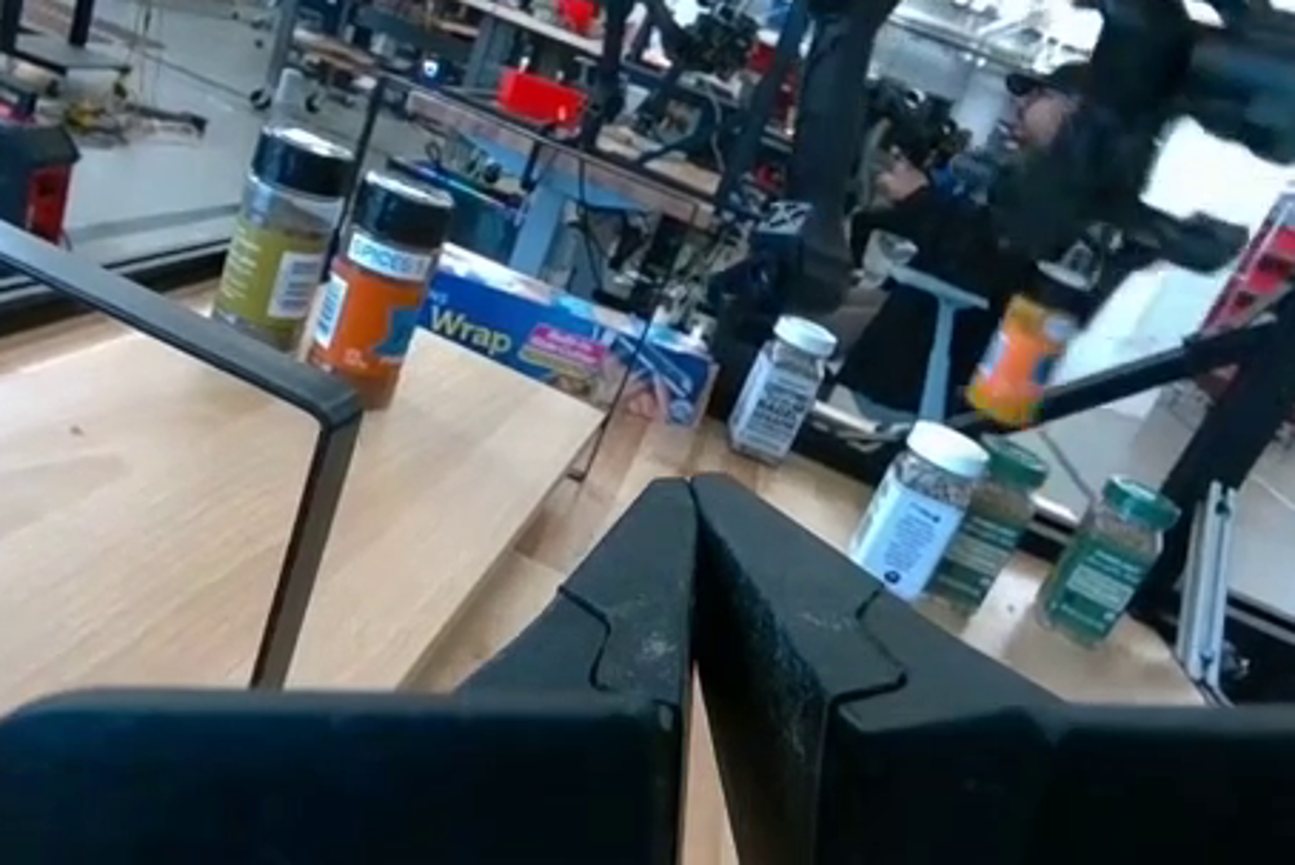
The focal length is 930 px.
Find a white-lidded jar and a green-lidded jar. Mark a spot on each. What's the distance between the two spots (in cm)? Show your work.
White-lidded jar: pixel (902, 538), depth ≈ 54.2 cm
Green-lidded jar: pixel (1116, 546), depth ≈ 60.3 cm
Offset across the image ≈ 16.3 cm
Depth offset = 60.3 − 54.2 = 6.1 cm
Total distance = √(offset across the image² + depth offset²) = √(16.3² + 6.1²) = 17.4 cm
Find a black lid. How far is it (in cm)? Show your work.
Pixel: (298, 161)
Edge pixels: (255, 149), (349, 173)
Apparent size = √((349 − 255)² + (173 − 149)²) = 97 px
True size ≈ 4.3 cm
Distance from the camera = focal length × true size / apparent size = 930 × 4.3 / 97 = 41.2 cm
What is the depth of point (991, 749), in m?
0.04
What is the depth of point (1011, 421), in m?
0.70
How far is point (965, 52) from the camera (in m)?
3.43
